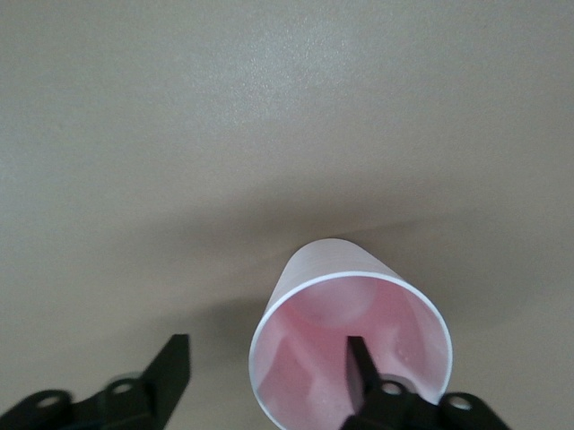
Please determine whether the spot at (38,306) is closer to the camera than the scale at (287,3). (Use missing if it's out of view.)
missing
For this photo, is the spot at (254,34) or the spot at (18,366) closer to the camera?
the spot at (254,34)
